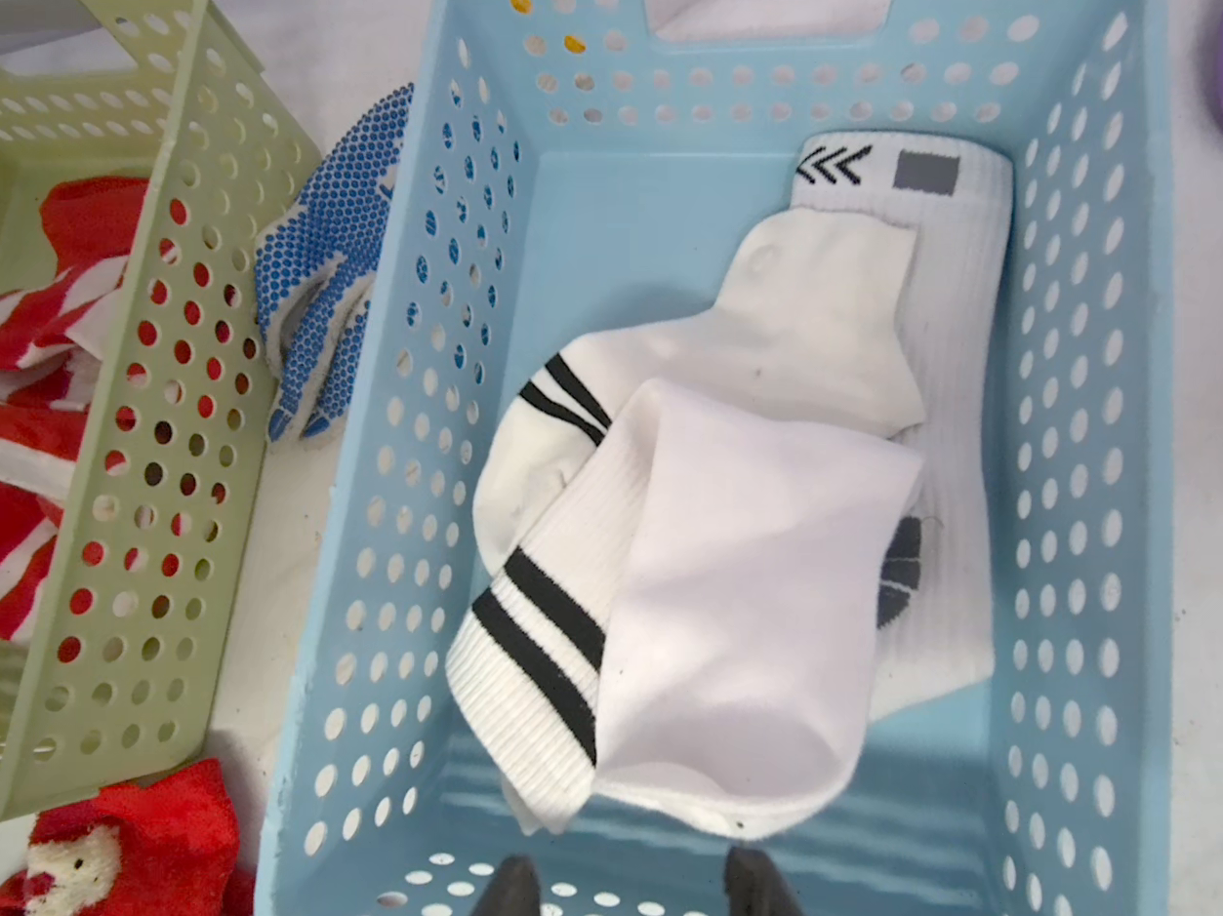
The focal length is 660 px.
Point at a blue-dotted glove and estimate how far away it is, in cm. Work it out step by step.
Location: (316, 261)
Opposite edges: (281, 438), (342, 138)
Apparent span = sqrt((342 - 281)^2 + (438 - 138)^2) = 306 px
Actual span: about 13.2 cm
Distance = focal length * actual span / apparent span = 660 * 13.2 / 306 = 28.5 cm
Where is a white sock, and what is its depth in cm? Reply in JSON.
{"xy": [927, 183], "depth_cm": 24.0}
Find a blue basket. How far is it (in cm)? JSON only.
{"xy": [980, 871], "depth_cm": 21.2}
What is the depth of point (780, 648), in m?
0.176
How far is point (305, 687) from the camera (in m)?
0.181
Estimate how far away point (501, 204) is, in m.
0.259
